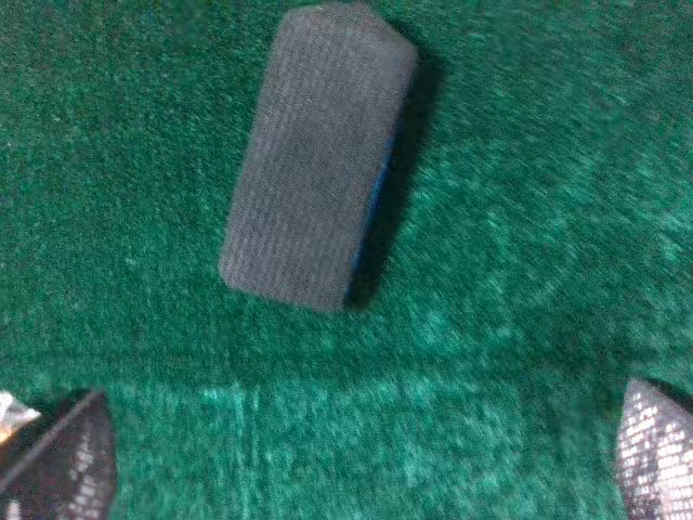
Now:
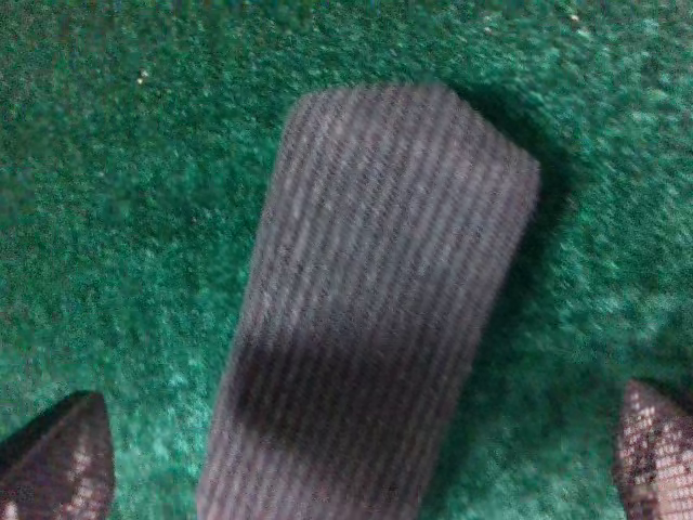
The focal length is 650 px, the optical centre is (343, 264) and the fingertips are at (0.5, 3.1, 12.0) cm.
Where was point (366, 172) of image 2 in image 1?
[322, 45]
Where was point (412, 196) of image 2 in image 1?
[346, 58]
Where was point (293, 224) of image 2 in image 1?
[282, 75]
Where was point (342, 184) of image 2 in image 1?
[309, 52]
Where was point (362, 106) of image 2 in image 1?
[320, 12]
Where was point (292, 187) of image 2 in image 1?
[281, 55]
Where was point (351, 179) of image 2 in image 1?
[314, 49]
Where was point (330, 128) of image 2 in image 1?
[303, 24]
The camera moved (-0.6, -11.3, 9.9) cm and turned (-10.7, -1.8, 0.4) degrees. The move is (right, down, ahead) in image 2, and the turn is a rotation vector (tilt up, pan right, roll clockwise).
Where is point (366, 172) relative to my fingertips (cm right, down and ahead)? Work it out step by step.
Same point in image 1: (322, 45)
Lens distortion: small
Corrected for the turn = (322, 45) rotated by (10.7, 1.8, -0.4) degrees = (339, -101)
Shift in y = -101 − 172 = -273 px
Pixels from centre = -101 − 264 = -365 px
Depth = (focal length × move down − pixels from centre × move ahead) ÷ shift = (650 × (-11.3) − (-365) × 9.9) ÷ (-273) = (-7345 − (-3613.5)) ÷ (-273) = -3731.5 ÷ (-273) = 13.7 cm
Right of the camera = (x − centre x) × depth ÷ focal length = (366 − 343) × 13.7 ÷ 650 = 0.5 cm
Down from the camera = (y − centre y) × depth ÷ focal length = (172 − 264) × 13.7 ÷ 650 = -1.9 cm
Offset = (right, down, depth) − fingertips = (0.5, -1.9, 13.7) − (0.5, 3.1, 12.0) = (0.0, -5.0, 1.7) cm
Is that point where the fingertips would close? no
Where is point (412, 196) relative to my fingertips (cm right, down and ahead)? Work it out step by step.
Same point in image 1: (346, 58)
Lens distortion: small
Corrected for the turn = (346, 58) rotated by (10.7, 1.8, -0.4) degrees = (366, -86)
Shift in y = -86 − 196 = -282 px
Pixels from centre = -86 − 264 = -350 px
Depth = (focal length × move down − pixels from centre × move ahead) ÷ shift = (650 × (-11.3) − (-350) × 9.9) ÷ (-282) = (-7345 − (-3465)) ÷ (-282) = -3880 ÷ (-282) = 13.8 cm
Right of the camera = (x − centre x) × depth ÷ focal length = (412 − 343) × 13.8 ÷ 650 = 1.5 cm
Down from the camera = (y − centre y) × depth ÷ focal length = (196 − 264) × 13.8 ÷ 650 = -1.4 cm
Offset = (right, down, depth) − fingertips = (1.5, -1.4, 13.8) − (0.5, 3.1, 12.0) = (1.0, -4.5, 1.8) cm
Is that point where the fingertips would close? no
